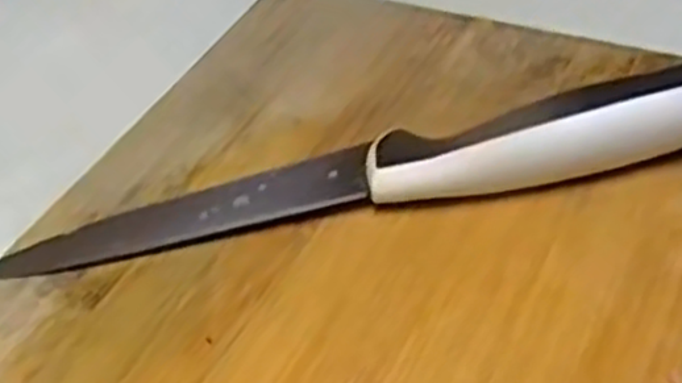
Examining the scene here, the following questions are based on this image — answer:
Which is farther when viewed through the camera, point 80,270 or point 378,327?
point 80,270

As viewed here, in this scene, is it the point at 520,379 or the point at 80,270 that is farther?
the point at 80,270

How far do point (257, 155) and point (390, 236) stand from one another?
5.7cm

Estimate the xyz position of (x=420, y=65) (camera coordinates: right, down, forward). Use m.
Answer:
(0.026, -0.041, 0.310)

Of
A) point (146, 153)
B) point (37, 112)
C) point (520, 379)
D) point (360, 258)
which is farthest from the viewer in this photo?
point (37, 112)

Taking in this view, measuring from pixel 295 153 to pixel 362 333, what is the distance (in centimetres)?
7.4

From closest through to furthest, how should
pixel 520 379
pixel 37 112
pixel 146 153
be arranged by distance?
pixel 520 379 → pixel 146 153 → pixel 37 112

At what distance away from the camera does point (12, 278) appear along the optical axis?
261mm

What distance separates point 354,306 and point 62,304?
79 mm

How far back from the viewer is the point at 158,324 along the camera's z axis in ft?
0.799

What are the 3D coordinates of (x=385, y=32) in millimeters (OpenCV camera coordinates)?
(15, -54, 324)

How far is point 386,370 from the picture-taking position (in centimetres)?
22.4

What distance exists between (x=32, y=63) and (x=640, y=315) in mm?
245

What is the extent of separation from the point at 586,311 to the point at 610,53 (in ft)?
0.352

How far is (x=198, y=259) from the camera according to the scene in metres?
0.257

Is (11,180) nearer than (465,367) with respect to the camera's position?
No

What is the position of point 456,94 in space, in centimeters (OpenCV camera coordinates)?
(3.6, -3.1, 29.7)

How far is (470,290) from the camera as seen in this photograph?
238mm

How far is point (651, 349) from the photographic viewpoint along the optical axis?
0.724ft

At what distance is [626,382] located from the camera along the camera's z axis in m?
0.215

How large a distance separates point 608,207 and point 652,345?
4.5 centimetres

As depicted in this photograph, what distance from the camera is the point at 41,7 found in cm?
39.2

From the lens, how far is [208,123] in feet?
0.989
